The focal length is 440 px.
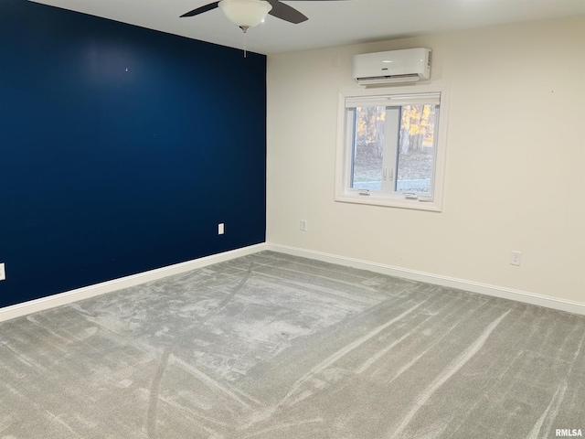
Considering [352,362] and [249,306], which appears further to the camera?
[249,306]

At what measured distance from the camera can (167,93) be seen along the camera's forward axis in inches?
160

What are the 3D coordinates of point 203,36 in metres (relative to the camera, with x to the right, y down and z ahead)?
(-0.82, -1.69, 4.06)

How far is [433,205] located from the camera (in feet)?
13.5

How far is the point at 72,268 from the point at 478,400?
10.0 feet

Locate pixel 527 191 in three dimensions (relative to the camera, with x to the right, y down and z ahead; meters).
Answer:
(1.92, -0.23, 3.60)

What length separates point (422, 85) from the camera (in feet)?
13.2

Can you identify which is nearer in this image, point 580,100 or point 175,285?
point 580,100

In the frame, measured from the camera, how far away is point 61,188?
134 inches

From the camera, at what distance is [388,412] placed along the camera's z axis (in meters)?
2.14

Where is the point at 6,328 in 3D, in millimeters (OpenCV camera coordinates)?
(-1958, 749, 3021)

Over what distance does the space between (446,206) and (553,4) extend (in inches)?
68.4

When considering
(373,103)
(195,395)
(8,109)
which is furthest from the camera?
(373,103)

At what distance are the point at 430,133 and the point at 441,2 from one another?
1442mm

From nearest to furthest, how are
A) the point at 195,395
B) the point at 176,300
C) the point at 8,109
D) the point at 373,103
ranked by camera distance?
1. the point at 195,395
2. the point at 8,109
3. the point at 176,300
4. the point at 373,103

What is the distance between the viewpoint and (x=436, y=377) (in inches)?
97.6

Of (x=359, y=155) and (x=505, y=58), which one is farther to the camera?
(x=359, y=155)

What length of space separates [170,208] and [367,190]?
201 centimetres

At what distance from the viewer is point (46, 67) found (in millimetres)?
3227

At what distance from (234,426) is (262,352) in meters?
0.75

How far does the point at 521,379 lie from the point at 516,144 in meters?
1.97

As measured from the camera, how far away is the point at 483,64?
370 cm

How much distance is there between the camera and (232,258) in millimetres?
4938
